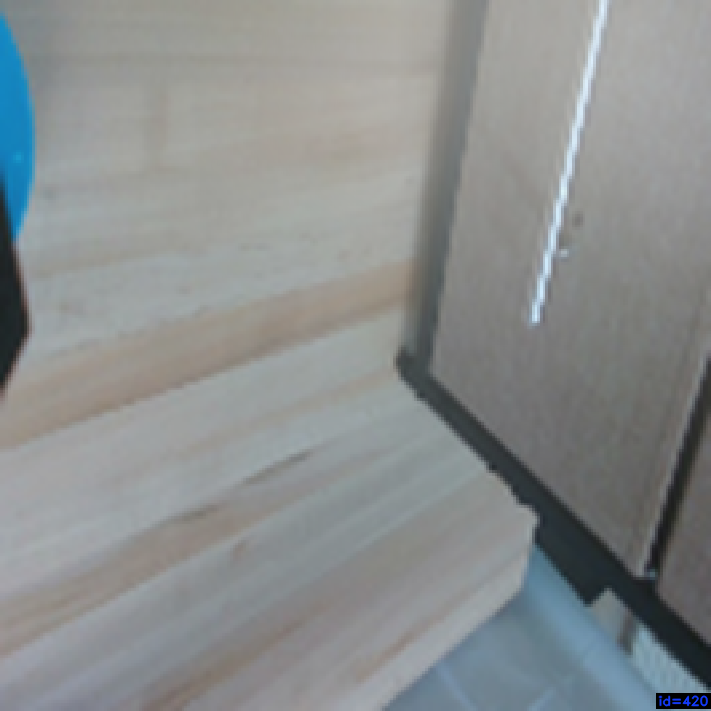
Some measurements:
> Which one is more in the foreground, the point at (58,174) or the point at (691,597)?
the point at (58,174)
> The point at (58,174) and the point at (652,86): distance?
about 34.5 centimetres
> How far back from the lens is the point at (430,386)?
about 61.0 centimetres
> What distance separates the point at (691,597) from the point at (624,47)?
about 26.6 centimetres
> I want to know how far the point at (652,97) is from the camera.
about 42.5 centimetres
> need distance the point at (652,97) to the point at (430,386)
about 25.9 centimetres
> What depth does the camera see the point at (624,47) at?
about 43.3 centimetres
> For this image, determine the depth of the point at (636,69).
about 43.0 centimetres
